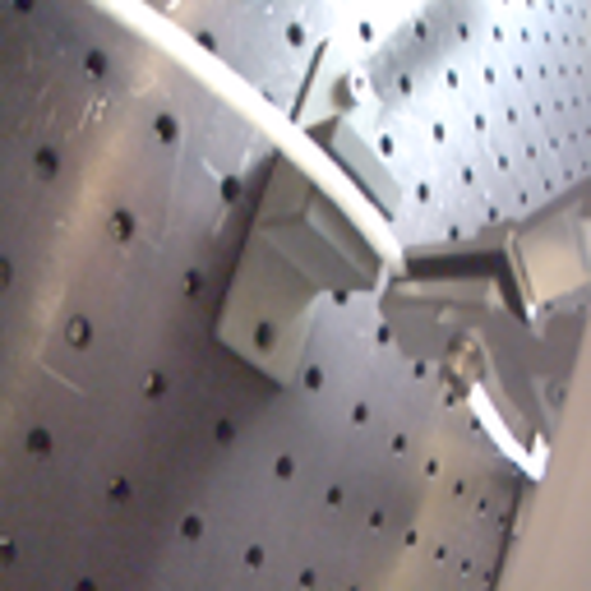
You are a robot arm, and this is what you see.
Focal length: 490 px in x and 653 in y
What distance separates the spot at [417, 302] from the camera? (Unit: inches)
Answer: 4.7 inches.
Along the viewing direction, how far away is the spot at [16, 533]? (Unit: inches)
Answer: The spot at [16, 533] sits about 4.2 inches away.
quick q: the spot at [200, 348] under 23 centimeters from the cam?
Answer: yes
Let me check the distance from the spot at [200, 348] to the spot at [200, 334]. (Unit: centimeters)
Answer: Looks like 0.3 centimeters.
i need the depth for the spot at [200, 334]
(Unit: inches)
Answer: Close to 5.5 inches.
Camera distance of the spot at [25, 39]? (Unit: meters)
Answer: Estimated at 0.107 meters.
